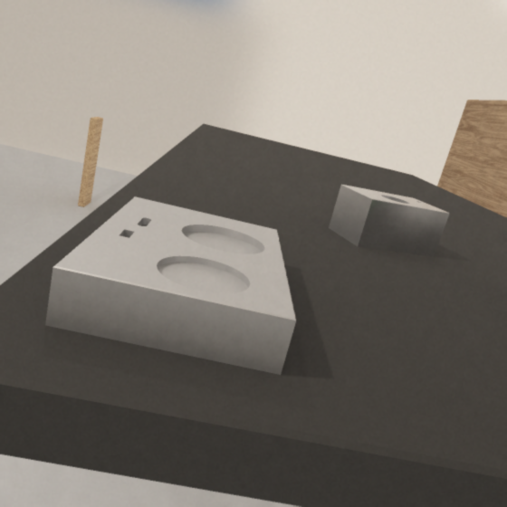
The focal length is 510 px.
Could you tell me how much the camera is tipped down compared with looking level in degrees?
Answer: 16
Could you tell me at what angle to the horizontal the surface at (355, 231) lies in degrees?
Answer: 90
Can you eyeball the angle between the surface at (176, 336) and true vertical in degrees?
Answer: 0
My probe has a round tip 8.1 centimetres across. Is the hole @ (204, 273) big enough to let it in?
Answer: No
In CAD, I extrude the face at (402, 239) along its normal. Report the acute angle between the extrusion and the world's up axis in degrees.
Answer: 90
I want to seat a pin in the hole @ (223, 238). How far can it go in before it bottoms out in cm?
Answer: 0.4
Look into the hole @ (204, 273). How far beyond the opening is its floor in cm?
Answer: 0.3
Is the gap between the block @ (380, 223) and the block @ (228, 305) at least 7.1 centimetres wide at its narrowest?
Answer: Yes
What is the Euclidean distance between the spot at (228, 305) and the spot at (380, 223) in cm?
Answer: 28.5
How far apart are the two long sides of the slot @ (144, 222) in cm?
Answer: 0.5
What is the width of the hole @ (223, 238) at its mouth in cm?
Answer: 4.6
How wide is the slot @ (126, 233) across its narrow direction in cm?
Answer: 0.5
